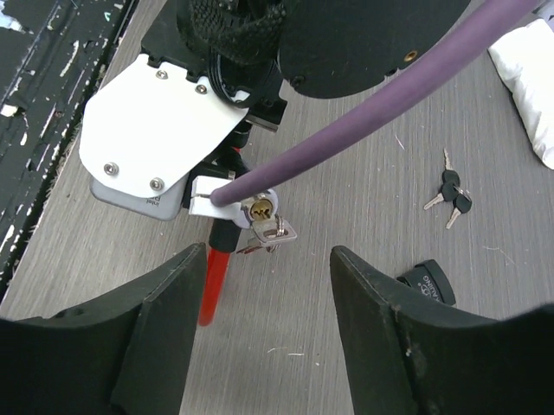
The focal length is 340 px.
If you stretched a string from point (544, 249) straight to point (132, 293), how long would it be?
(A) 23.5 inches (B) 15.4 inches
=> A
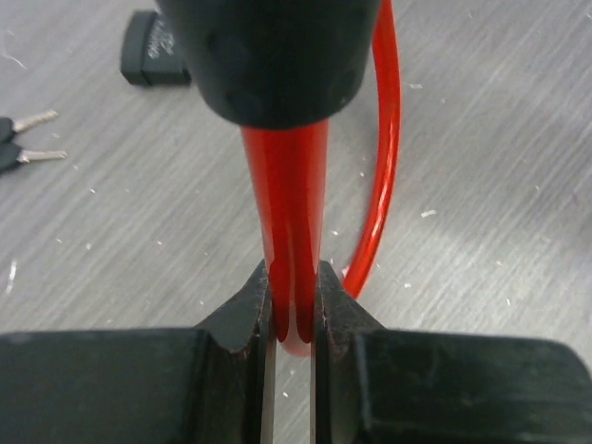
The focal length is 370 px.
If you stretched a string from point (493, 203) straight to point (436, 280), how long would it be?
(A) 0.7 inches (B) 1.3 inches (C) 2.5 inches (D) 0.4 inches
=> C
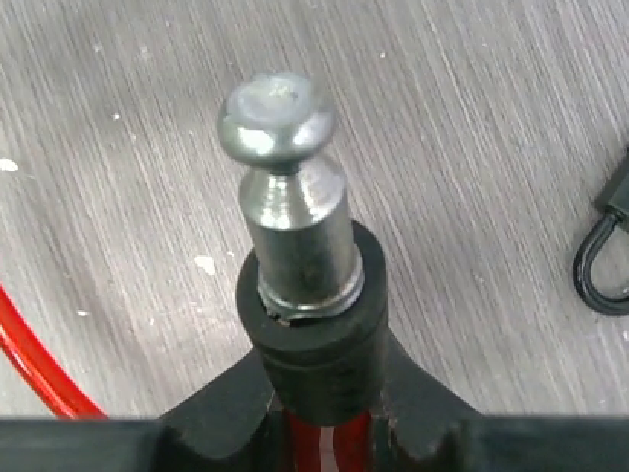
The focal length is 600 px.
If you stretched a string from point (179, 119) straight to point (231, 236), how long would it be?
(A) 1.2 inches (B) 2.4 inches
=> B
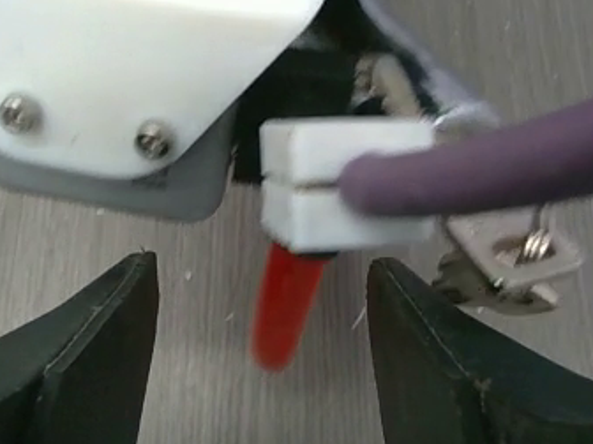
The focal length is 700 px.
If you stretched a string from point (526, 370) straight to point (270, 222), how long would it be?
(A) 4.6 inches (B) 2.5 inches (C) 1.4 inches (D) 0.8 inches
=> C
